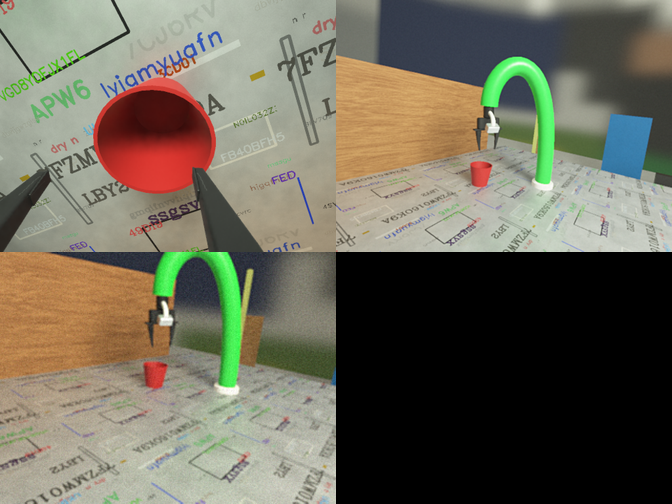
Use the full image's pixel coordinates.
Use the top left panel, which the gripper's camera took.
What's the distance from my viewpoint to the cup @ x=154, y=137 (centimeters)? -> 24.6 centimeters
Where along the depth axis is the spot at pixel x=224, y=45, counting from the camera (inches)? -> 8.5 inches
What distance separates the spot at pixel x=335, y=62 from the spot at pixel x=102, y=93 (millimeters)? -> 224 millimeters
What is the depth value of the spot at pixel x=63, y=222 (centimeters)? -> 32.2 centimeters
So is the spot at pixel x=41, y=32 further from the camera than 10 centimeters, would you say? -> Yes
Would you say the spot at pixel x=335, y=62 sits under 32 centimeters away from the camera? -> Yes
